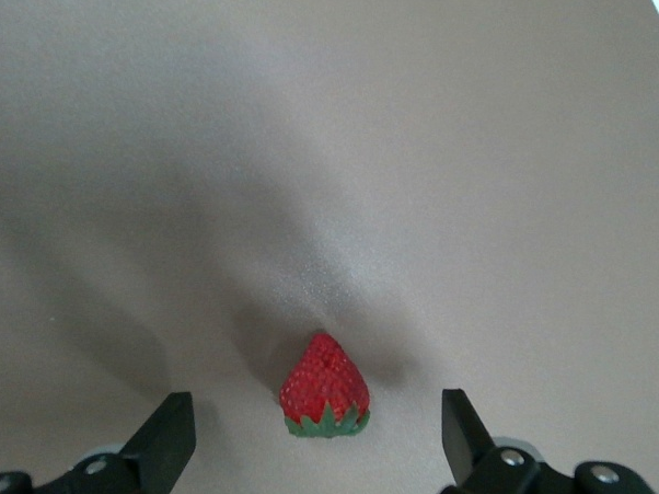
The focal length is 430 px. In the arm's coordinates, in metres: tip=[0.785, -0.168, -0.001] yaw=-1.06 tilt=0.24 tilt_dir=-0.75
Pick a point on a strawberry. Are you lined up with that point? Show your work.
Strawberry: at (325, 399)
Spot straight below the gripper: (318, 407)
Offset right in the picture ≈ -0.002 m
Offset up in the picture ≈ 0.014 m
Picture right, in the arm's axes = (cos(yaw), sin(yaw)) = (cos(-1.06), sin(-1.06)) = (0.489, -0.872)
Picture up, in the arm's axes = (-sin(yaw), cos(yaw)) = (0.872, 0.489)
Move = offset right × picture right + offset up × picture up = -0.002 × (0.489, -0.872) + 0.014 × (0.872, 0.489) = (0.011, 0.009) m
New position = tip + move = (0.785, -0.168) + (0.011, 0.009) = (0.796, -0.159) m
Length of the move = √(0.011² + 0.009²) = 0.014 m
Lined up (within 0.02 m)? 0.014 < 0.02, so yes
